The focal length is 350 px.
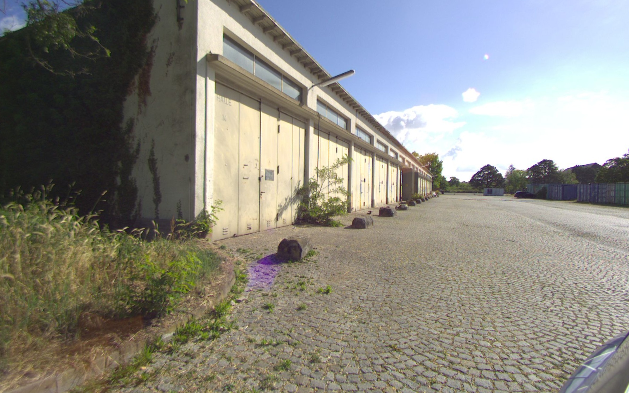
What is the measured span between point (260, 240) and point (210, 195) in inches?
63.4

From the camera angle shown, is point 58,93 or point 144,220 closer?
point 144,220

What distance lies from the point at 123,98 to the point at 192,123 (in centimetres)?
199

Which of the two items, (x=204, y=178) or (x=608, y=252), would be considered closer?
(x=204, y=178)

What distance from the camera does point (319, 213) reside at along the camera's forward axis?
1284cm

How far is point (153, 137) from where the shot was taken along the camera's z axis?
7527 mm

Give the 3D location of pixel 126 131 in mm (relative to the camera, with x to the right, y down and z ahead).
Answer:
(-4181, -1399, 7706)

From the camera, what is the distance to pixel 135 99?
7.69 metres

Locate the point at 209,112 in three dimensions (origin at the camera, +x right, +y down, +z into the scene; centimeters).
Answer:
(-226, -174, 748)

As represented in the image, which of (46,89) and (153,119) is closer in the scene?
(153,119)

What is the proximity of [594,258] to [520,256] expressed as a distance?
1.68 meters

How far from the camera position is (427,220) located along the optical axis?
49.7 ft

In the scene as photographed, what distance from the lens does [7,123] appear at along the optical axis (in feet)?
30.0

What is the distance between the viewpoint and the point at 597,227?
14.8m

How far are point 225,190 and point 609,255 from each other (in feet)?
30.1

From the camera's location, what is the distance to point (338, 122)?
16.7 metres

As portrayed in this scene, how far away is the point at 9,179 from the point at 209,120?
568 cm

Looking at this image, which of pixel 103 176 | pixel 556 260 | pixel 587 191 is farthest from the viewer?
pixel 587 191

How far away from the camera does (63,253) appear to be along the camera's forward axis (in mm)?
3805

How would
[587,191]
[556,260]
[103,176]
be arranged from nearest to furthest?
[556,260]
[103,176]
[587,191]

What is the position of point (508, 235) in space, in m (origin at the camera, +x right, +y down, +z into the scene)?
(6.31, 1.21, 11.43)

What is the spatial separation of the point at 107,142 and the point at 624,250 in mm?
13451

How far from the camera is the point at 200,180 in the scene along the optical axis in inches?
287
